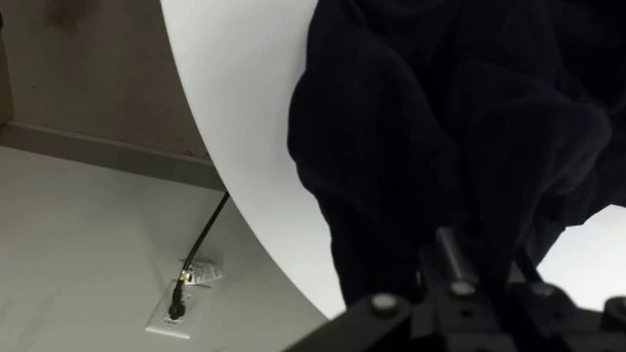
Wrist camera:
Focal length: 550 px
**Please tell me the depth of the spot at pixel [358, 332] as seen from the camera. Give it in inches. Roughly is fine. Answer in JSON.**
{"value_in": 4}

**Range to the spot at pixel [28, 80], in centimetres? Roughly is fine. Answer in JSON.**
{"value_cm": 129}

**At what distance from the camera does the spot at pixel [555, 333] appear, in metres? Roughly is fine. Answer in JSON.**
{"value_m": 0.10}

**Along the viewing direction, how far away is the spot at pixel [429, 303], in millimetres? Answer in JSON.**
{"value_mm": 126}

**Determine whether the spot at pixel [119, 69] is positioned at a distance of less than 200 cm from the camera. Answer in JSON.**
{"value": true}

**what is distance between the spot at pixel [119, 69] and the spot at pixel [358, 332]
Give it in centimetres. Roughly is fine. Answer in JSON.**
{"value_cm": 123}

